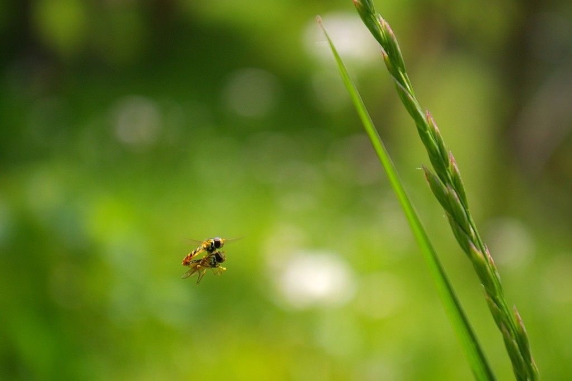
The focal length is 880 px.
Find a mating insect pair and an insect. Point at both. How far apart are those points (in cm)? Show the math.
Mating insect pair: at (206, 260), depth ~ 16.3 cm
Insect: at (206, 265), depth ~ 16.1 cm
Gap in the image plane ~ 0.1 cm
Depth gap = 16.3 - 16.1 = 0.2 cm
Straight-line distance = sqrt(gap in the image plane**2 + depth gap**2) = sqrt(0.1**2 + 0.2**2) = 0.2 cm
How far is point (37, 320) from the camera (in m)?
0.198
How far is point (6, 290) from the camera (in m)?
0.209
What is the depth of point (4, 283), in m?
0.211
